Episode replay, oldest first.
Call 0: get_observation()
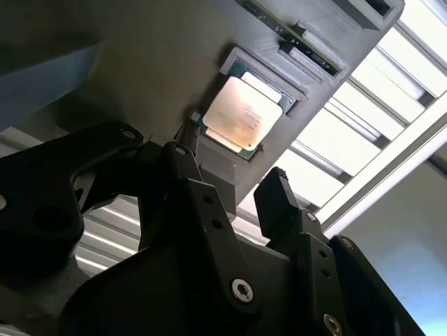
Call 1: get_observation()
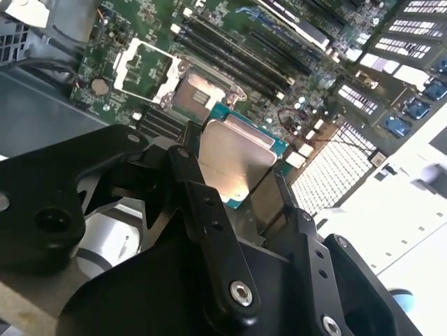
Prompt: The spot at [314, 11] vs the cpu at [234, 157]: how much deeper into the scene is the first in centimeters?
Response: Around 16.5 centimetres, I think.

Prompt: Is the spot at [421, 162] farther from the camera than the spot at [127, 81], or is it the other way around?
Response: I'd go with the spot at [421, 162].

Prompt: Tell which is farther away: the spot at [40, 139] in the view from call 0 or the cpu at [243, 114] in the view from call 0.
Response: The spot at [40, 139] in the view from call 0 sits farther back.

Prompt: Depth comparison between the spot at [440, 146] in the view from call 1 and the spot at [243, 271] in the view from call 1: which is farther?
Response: The spot at [440, 146] in the view from call 1, I'd say.

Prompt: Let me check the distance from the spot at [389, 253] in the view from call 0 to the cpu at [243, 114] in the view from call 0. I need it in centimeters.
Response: That's roughly 163.5 centimetres.

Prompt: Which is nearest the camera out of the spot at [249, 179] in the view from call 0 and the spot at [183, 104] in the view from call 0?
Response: It looks like the spot at [183, 104] in the view from call 0 is nearer.

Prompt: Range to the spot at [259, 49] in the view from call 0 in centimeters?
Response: Depth: 17.2 centimetres.

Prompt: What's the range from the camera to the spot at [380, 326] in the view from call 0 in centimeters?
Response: 8.3 centimetres.

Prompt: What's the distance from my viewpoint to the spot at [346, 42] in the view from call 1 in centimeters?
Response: Its depth is about 32.4 centimetres.

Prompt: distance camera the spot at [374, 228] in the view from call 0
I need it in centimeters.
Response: Somewhere near 136.7 centimetres.

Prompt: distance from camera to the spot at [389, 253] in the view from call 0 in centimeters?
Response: Estimated at 146.7 centimetres.

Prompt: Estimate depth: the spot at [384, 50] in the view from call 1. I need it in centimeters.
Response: Its depth is about 29.8 centimetres.

